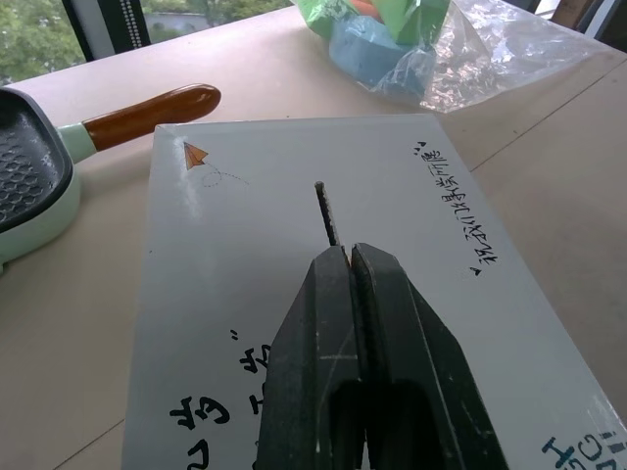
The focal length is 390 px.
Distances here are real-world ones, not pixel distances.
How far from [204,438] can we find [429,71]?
42.3 centimetres

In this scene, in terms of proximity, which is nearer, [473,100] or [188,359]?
[188,359]

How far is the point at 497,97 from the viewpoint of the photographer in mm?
449

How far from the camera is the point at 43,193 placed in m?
0.250

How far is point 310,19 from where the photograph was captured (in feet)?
1.680

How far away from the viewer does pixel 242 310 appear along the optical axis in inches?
4.44

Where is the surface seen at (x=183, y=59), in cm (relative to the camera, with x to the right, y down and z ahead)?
(-16.1, -21.7, 46.2)

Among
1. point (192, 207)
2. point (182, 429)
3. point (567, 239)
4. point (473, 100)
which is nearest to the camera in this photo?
point (182, 429)

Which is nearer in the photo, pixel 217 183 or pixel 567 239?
pixel 217 183

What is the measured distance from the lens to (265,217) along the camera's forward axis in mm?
136

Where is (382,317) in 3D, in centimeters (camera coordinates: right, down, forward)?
(1.1, 1.4, 6.6)

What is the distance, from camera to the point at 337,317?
6.7cm

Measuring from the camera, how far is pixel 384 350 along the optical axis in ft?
0.203

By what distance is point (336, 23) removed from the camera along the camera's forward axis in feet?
1.576

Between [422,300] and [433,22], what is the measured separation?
1.365 feet

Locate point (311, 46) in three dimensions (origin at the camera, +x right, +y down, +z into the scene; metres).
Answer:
(-0.007, -0.249, 0.498)

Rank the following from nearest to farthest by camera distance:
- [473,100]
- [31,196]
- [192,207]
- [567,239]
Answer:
[192,207] < [31,196] < [567,239] < [473,100]

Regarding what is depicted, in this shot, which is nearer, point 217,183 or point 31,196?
point 217,183

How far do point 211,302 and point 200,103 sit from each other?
27.2 cm

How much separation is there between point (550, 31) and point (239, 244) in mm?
638

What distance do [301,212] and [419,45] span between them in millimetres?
348

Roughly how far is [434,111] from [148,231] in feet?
1.216

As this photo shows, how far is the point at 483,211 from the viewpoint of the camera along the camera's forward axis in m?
0.159
